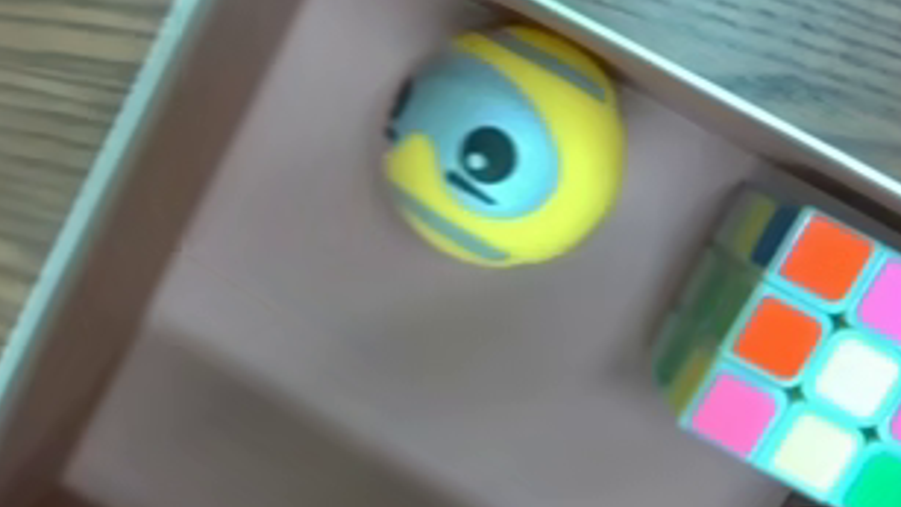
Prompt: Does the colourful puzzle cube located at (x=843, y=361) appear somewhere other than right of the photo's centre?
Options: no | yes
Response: no

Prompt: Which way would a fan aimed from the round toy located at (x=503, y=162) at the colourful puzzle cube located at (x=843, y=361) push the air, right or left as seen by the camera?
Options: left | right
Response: right

